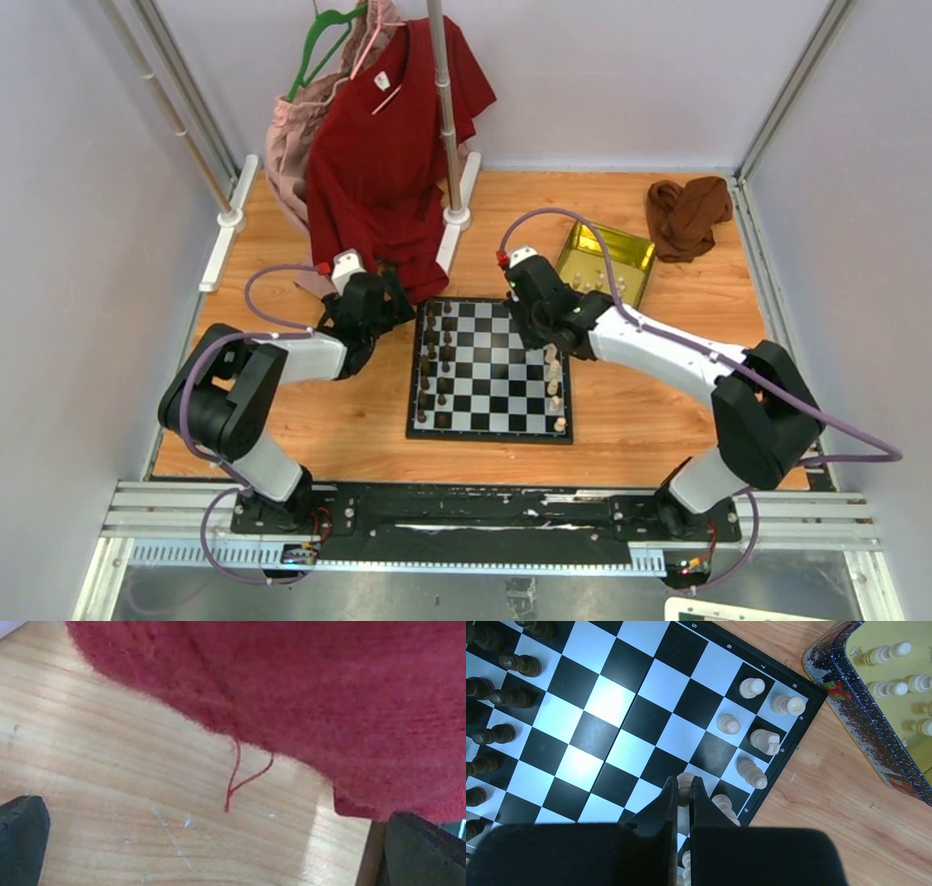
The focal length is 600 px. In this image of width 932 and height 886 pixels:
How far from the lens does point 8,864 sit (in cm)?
12.3

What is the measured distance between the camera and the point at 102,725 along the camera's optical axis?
159 millimetres

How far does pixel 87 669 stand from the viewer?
0.519ft

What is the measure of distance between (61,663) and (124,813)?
0.043 metres

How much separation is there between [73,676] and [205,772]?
44 mm

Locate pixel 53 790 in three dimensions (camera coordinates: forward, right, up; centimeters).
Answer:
(15.4, -4.7, -0.9)

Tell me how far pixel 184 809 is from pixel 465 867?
0.082m

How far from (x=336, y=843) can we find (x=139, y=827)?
6.0cm

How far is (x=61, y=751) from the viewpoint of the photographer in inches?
6.09

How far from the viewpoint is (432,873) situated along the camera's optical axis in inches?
4.56

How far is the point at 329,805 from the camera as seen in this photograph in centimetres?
18.0

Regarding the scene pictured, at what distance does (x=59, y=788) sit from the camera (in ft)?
0.506

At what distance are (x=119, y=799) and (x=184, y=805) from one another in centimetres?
1.8

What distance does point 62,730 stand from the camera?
0.155 m

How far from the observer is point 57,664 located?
156 millimetres

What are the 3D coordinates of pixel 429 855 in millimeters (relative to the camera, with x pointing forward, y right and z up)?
(118, 39, -20)

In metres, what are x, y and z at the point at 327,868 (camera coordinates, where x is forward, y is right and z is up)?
(0.179, 0.028, -0.034)
